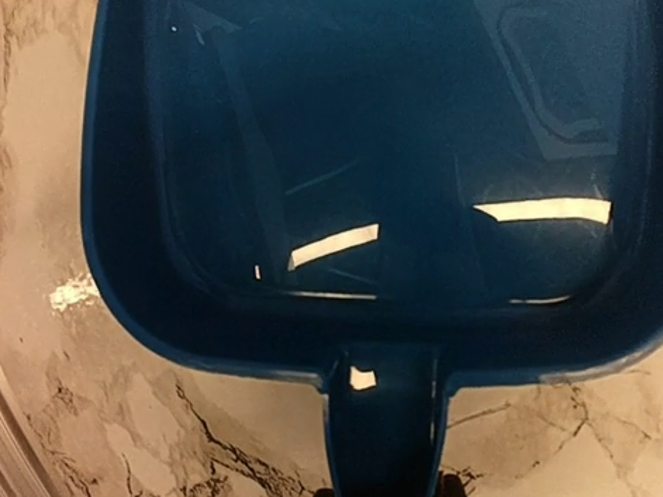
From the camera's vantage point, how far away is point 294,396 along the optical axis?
11.7cm

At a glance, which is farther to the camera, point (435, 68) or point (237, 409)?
point (237, 409)

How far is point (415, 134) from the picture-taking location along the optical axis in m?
0.094

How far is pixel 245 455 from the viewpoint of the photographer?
12.3 centimetres

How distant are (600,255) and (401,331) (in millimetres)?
44

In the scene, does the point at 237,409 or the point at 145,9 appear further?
the point at 237,409

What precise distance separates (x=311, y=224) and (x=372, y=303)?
0.78 inches

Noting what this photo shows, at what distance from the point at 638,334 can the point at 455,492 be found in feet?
0.134

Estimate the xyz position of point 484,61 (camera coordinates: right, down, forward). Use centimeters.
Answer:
(3.1, -3.8, 9.1)

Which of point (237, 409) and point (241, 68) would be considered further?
point (237, 409)

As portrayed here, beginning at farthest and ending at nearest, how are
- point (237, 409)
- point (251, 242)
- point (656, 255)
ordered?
point (237, 409)
point (251, 242)
point (656, 255)

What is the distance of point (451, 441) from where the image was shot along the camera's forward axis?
0.375ft

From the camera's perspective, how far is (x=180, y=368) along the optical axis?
4.73 inches

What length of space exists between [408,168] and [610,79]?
0.048 meters

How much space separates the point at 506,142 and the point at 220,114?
2.34 inches

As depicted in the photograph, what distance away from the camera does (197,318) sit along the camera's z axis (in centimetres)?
9.1

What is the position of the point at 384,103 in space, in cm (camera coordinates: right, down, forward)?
(1.1, -2.9, 9.4)

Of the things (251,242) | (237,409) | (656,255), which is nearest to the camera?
(656,255)

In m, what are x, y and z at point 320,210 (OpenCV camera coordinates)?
(-0.002, -0.008, 0.098)

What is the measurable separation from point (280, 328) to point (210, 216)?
2.9 cm

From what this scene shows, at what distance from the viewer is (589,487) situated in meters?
0.113

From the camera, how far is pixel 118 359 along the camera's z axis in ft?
0.401

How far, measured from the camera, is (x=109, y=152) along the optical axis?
8.7 cm
